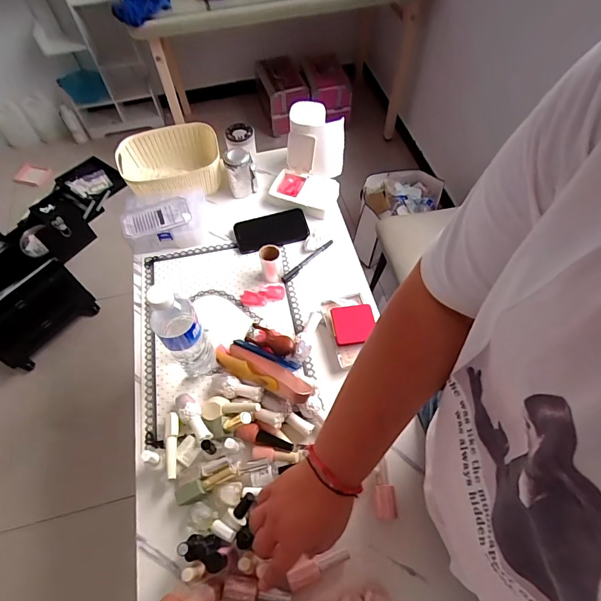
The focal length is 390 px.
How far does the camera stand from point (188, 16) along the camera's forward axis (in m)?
1.310

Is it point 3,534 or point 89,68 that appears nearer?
point 3,534

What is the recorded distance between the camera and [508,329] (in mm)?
269

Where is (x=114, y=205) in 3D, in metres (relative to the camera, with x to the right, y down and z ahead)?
(-0.657, -0.336, 1.382)

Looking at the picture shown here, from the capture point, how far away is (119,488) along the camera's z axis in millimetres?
1218

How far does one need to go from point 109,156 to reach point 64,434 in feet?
4.911

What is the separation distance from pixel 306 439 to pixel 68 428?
1445 millimetres

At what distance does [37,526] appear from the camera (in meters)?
1.180

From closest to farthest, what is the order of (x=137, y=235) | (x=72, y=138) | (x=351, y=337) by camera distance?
(x=351, y=337)
(x=137, y=235)
(x=72, y=138)

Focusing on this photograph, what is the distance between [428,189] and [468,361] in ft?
4.463

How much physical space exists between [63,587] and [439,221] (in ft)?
5.323

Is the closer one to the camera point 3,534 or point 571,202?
point 571,202

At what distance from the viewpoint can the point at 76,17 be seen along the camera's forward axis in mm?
1687

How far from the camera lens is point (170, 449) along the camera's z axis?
0.576 meters

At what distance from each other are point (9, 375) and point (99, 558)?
76.5 centimetres

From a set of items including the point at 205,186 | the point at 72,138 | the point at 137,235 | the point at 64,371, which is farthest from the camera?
the point at 72,138

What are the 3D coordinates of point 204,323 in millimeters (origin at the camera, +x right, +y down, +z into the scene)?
(-175, 42, 714)

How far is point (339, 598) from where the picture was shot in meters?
0.500

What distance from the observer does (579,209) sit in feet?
0.755

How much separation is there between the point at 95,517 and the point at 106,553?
0.113 m

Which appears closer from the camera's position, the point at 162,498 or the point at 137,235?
the point at 162,498

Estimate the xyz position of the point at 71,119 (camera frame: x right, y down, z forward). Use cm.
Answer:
(-117.3, -92.7, 200.8)

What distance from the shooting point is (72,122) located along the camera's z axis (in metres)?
2.024
